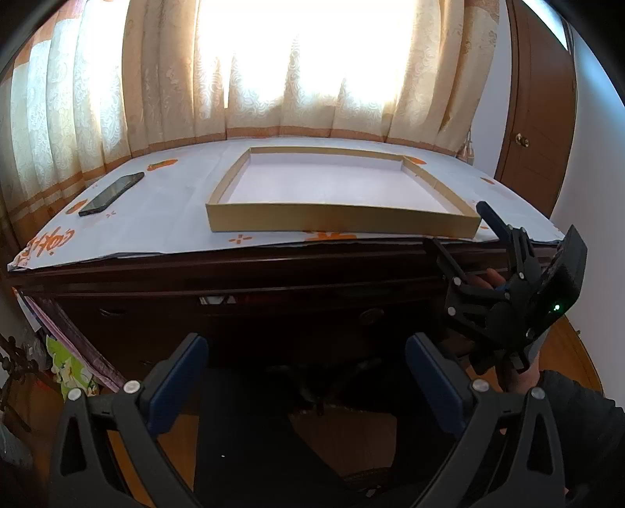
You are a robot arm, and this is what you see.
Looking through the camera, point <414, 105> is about fifty-three centimetres away.
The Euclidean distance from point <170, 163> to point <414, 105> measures sixty-six centimetres.
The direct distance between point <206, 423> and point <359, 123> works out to seventy-five centimetres.
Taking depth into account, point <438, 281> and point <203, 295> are twenty-four centimetres apart.
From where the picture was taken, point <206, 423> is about twenty-five centimetres away.
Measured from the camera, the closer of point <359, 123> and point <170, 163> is point <170, 163>.
